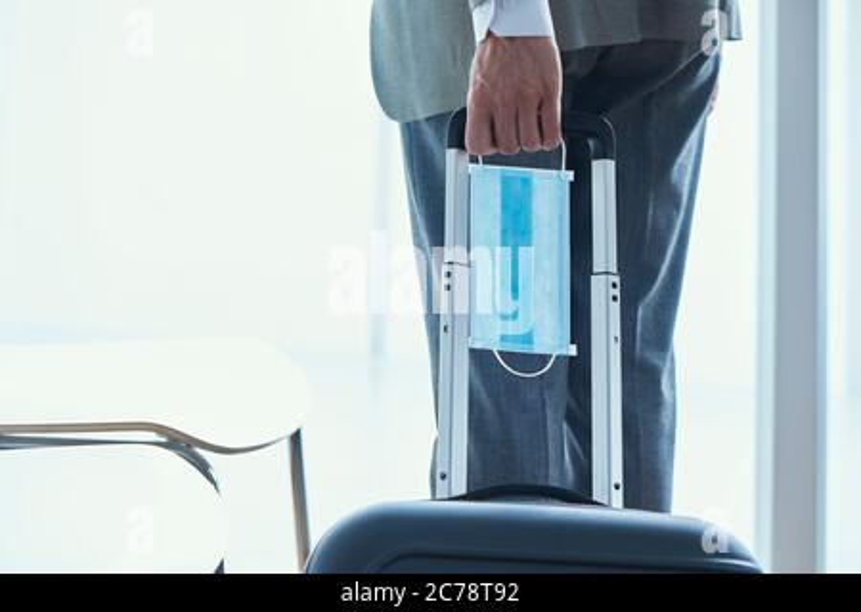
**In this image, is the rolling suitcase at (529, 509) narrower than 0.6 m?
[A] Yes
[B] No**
A

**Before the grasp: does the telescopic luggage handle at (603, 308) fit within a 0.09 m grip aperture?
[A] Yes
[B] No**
B

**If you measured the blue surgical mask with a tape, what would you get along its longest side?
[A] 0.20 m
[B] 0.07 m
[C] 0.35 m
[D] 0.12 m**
A

